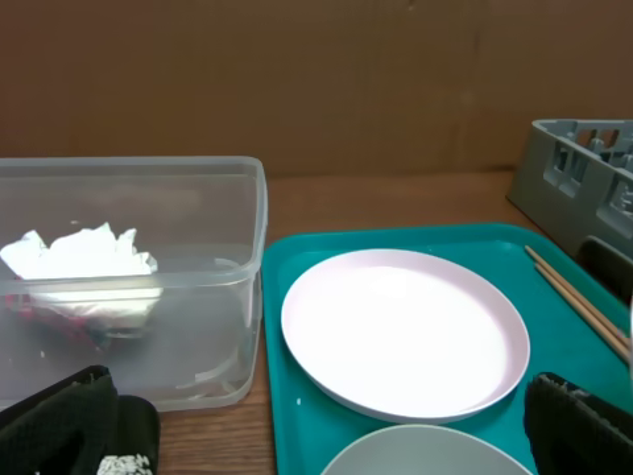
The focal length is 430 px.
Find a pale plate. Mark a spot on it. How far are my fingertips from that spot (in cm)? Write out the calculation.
Where the fingertips would meet: pixel (319, 390), depth ≈ 9.5 cm
Pale plate: pixel (405, 331), depth ≈ 34.2 cm
Forward = object depth − fingertip depth = 34.2 − 9.5 = 24.7 cm
Right of the fingertips ≈ 6.6 cm
Down from the fingertips ≈ 4.1 cm
Total distance = √(forward² + right² + down²) = √(24.7² + 6.6² + 4.1²) = 25.9 cm
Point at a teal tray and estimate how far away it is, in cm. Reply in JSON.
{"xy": [317, 426], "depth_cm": 27.0}
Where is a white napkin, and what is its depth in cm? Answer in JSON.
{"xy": [86, 255], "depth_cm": 32.6}
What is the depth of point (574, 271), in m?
0.407
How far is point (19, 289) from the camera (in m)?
0.215
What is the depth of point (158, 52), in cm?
51.2
